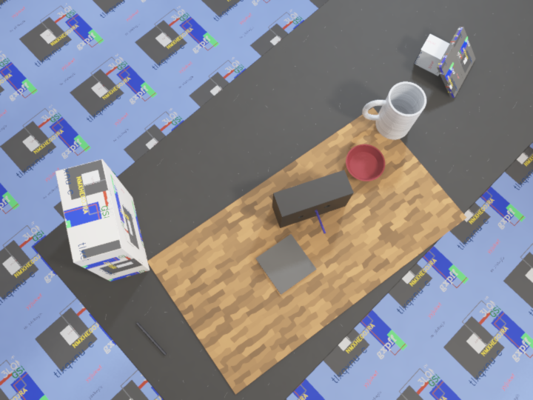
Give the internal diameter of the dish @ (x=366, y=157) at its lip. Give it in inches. 2.8 in
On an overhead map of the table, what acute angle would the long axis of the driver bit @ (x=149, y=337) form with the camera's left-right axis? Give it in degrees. 45°
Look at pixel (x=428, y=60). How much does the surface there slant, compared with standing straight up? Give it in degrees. 0°
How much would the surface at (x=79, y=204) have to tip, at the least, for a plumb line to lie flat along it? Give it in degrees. 90°
